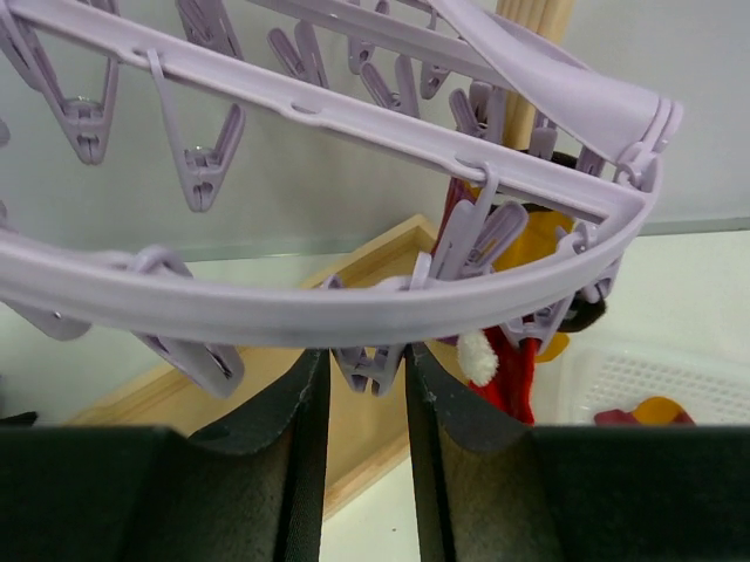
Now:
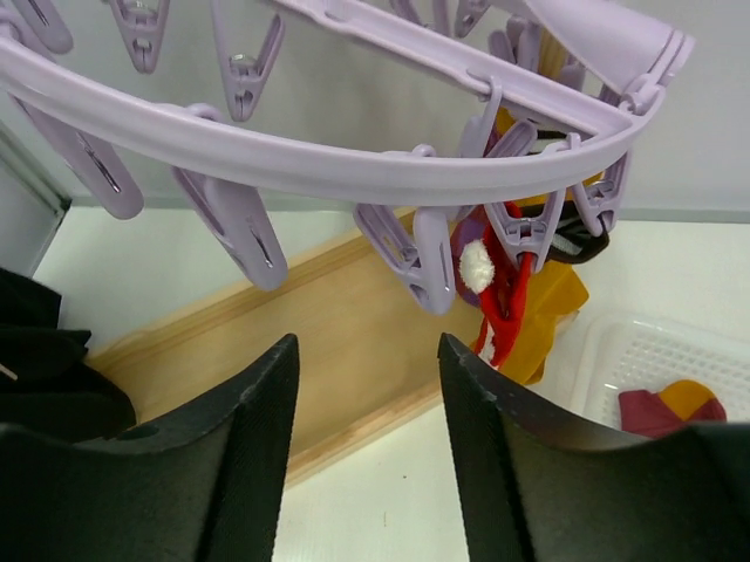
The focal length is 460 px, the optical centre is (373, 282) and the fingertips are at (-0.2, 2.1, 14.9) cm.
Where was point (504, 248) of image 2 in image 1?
[505, 334]
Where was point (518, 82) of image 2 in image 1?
[513, 165]
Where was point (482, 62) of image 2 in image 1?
[470, 146]
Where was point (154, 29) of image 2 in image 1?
[100, 123]
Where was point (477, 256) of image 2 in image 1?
[477, 345]
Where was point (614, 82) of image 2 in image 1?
[606, 152]
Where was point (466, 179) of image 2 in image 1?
[481, 305]
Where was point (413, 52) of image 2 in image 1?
[391, 140]
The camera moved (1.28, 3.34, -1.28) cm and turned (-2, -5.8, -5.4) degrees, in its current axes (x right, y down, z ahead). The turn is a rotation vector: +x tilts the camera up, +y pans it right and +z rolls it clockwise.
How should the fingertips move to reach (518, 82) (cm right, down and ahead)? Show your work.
In image 1: (513, 165)
Lens distortion: small
Without the rotation = (513, 165) rotated by (2, 5.8, 5.4) degrees = (579, 160)
Parallax in y = 160 - 82 = 78 px
Pixels from centre = 160 - 282 = -122 px
Depth = (focal length × move down - pixels from centre × move ahead) / parallax = (460 × 3.34 - (-122) × (-1.28)) / 78 = (1536.4 - 156.16) / 78 = 1380.24 / 78 = 17.7 cm
Right of the camera ≈ 5.7 cm
Down from the camera ≈ -7.8 cm
Offset = (right, down, depth) - fingertips = (5.7, -7.8, 17.7) - (-0.2, 2.1, 14.9) = (5.9, -9.9, 2.8) cm
If I closed now, would that point be between the fingertips? no
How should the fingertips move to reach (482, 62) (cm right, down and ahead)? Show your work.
In image 1: (470, 146)
Lens distortion: small
Without the rotation = (470, 146) rotated by (2, 5.8, 5.4) degrees = (535, 137)
Parallax in y = 137 - 62 = 75 px
Pixels from centre = 137 - 282 = -145 px
Depth = (focal length × move down - pixels from centre × move ahead) / parallax = (460 × 3.34 - (-145) × (-1.28)) / 75 = (1536.4 - 185.6) / 75 = 1350.8 / 75 = 18.0 cm
Right of the camera = (x - centre x) × depth / focal length = (482 - 373) × 18.0 / 460 = 4.3 cm
Down from the camera = (y - centre y) × depth / focal length = (62 - 282) × 18.0 / 460 = -8.6 cm
Offset = (right, down, depth) - fingertips = (4.3, -8.6, 18.0) - (-0.2, 2.1, 14.9) = (4.5, -10.7, 3.1) cm
If I closed now, would that point be between the fingertips? no
